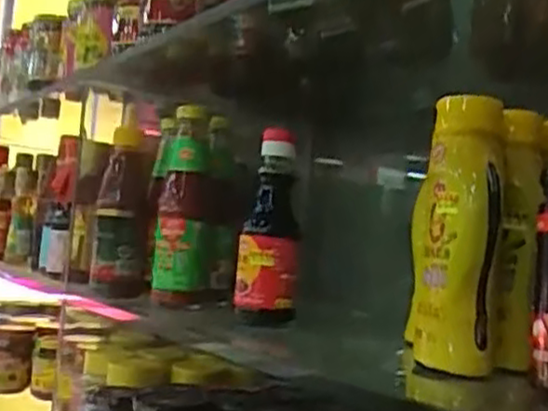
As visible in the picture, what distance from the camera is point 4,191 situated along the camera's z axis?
1238 mm

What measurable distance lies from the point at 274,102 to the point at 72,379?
508 mm

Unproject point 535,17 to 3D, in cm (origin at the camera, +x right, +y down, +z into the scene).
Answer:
(20.1, -14.5, 55.3)

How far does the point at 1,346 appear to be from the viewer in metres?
1.19

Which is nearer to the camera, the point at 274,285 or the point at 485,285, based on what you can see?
the point at 485,285

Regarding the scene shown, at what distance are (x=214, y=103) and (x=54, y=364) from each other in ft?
1.81

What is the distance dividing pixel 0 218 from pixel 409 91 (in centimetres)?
73.0

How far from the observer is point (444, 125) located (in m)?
0.43

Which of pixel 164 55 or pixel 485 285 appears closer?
pixel 485 285

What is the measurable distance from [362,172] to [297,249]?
423 millimetres

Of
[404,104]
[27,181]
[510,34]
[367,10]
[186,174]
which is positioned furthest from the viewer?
[27,181]

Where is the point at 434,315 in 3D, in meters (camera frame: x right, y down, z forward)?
(0.092, 0.063, 0.412)

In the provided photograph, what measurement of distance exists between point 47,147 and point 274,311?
1.00 m

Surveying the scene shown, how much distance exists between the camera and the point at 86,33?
953 mm

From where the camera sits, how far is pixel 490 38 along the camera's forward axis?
0.56 metres

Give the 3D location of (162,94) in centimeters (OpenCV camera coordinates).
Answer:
(-12.3, -12.3, 81.6)

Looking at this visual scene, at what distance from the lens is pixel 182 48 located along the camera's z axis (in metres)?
0.73

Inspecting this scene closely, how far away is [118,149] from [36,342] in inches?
20.84

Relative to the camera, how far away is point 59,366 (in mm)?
1097

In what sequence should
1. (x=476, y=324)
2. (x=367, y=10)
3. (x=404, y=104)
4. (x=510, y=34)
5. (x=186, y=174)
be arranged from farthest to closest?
(x=404, y=104) → (x=186, y=174) → (x=510, y=34) → (x=367, y=10) → (x=476, y=324)

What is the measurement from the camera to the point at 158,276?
2.248 ft

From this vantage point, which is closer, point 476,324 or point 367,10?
point 476,324

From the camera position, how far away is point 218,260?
27.87 inches
